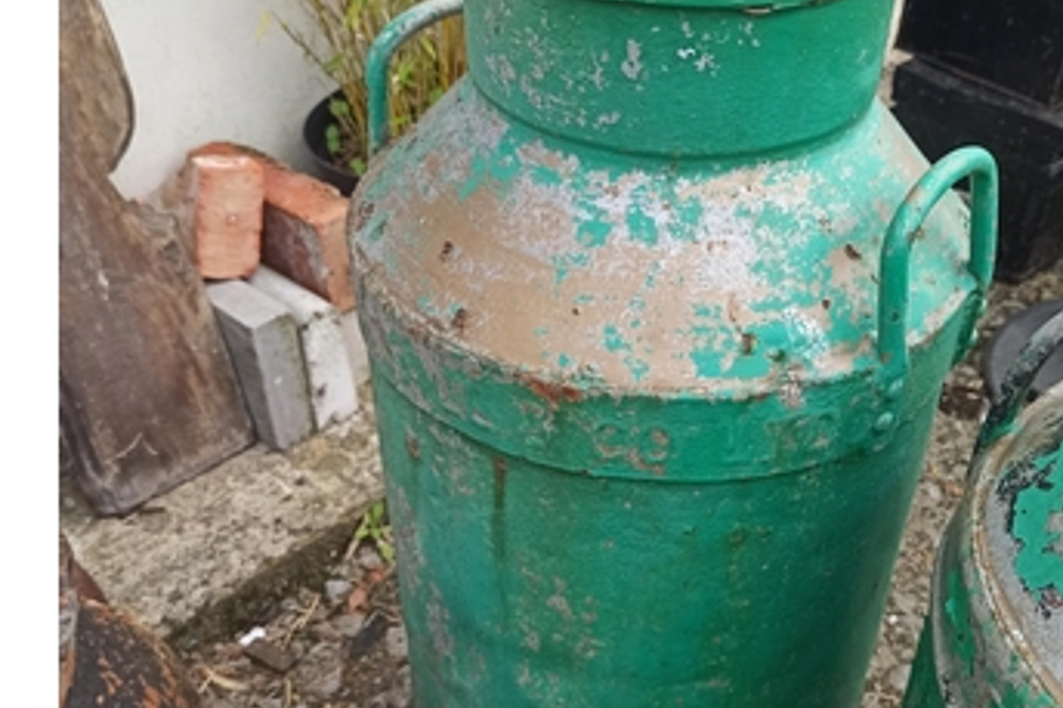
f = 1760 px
the red brick seen at column 307, row 233 width estimate: 0.09 meters
the rusty metal churn seen at column 656, row 357/the grey stone seen at column 264, row 363 closer to camera: The rusty metal churn
